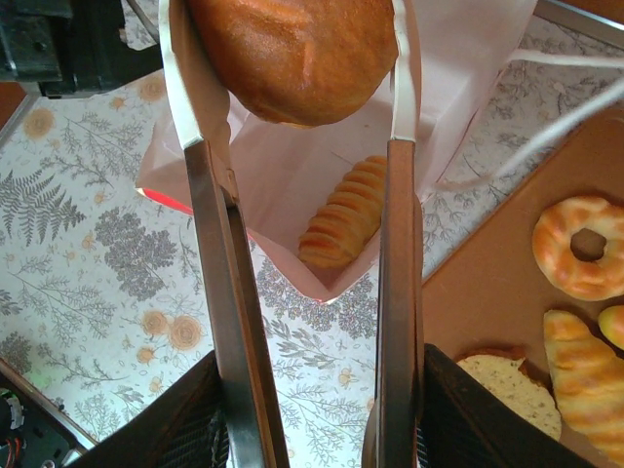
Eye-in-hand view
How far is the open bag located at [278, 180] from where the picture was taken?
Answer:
43.4 cm
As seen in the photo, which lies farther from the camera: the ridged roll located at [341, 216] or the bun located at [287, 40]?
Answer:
the ridged roll
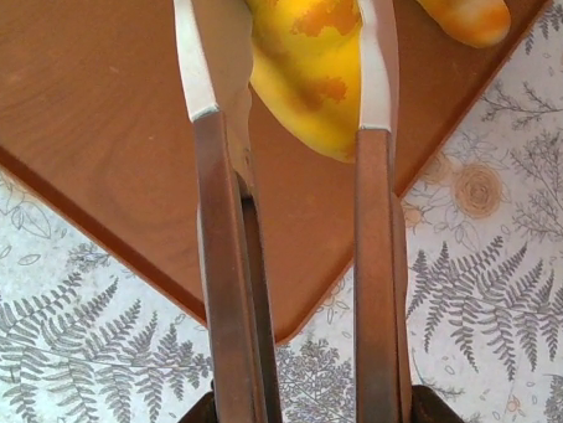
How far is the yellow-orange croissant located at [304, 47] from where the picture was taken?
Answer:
13.7 cm
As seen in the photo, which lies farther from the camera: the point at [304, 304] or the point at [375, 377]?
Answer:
the point at [304, 304]
